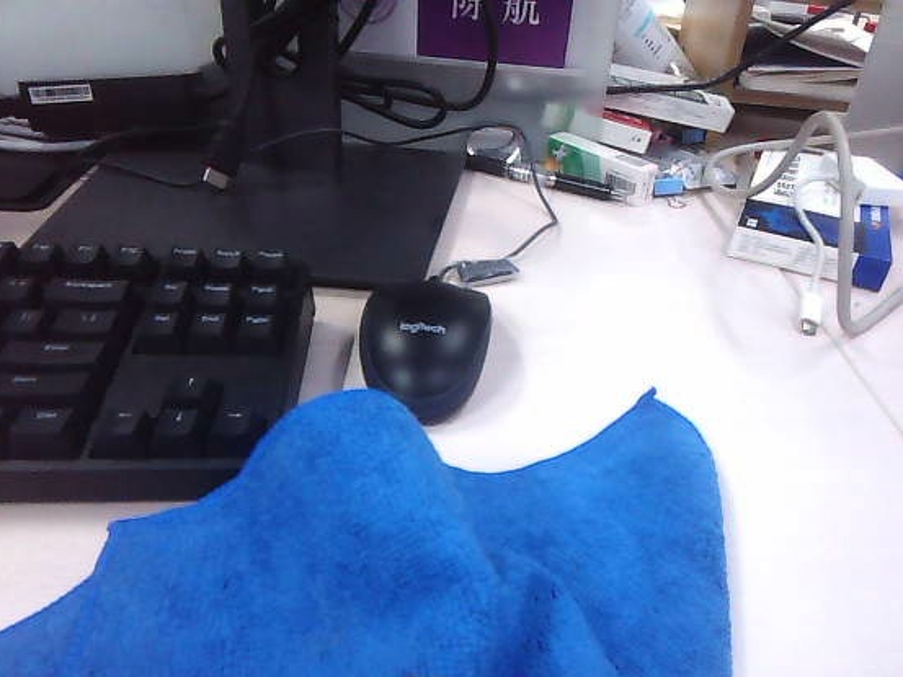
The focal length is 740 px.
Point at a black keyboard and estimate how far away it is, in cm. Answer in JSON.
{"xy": [128, 374], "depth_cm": 29.4}
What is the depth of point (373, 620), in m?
0.187
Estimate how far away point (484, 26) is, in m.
0.538
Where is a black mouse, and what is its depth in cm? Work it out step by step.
Location: (425, 330)
Edges: (359, 334), (483, 365)
Apparent size = √((483 - 359)² + (365 - 334)²) = 128 px
Real size ≈ 5.7 cm
Distance from the camera = focal length · real size / apparent size = 740 · 5.7 / 128 = 33.0 cm
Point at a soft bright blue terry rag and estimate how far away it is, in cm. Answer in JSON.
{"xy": [240, 637], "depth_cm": 20.0}
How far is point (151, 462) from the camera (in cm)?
26.6
